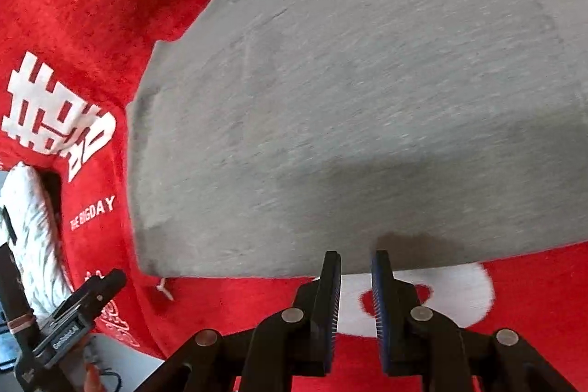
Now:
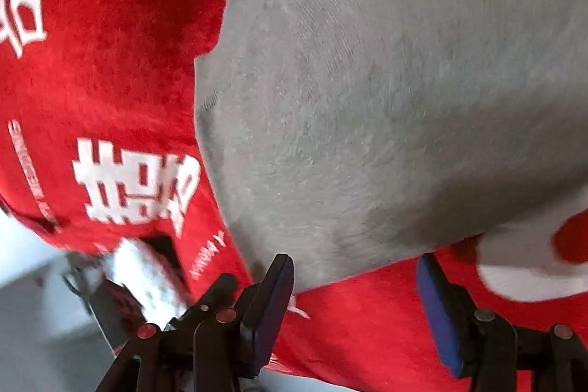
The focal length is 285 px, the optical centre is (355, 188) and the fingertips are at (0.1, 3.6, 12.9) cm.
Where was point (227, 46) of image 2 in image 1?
[188, 50]
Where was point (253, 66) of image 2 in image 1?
[202, 88]
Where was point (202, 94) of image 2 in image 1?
[150, 78]
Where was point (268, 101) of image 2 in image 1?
[202, 126]
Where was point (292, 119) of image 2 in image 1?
[216, 152]
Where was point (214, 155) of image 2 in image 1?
[139, 137]
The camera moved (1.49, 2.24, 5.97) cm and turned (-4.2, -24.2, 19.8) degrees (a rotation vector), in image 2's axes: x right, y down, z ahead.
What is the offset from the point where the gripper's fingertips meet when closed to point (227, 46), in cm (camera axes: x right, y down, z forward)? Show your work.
In image 1: (188, 50)
Lens distortion: too large to triangulate
Depth ≈ 24.0 cm
Right of the camera ≈ -13.0 cm
Down from the camera ≈ -14.4 cm
From the fingertips = (right, down, depth) − fingertips = (-13.0, -14.4, 24.0) − (0.1, 3.6, 12.9) = (-13.1, -18.0, 11.1) cm
Between the fingers? no
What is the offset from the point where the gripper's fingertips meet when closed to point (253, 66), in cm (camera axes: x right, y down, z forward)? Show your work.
In image 1: (202, 88)
Lens distortion: too large to triangulate
Depth ≈ 21.0 cm
Right of the camera ≈ -8.5 cm
Down from the camera ≈ -10.2 cm
From the fingertips = (right, down, depth) − fingertips = (-8.5, -10.2, 21.0) − (0.1, 3.6, 12.9) = (-8.6, -13.8, 8.1) cm
Between the fingers? no
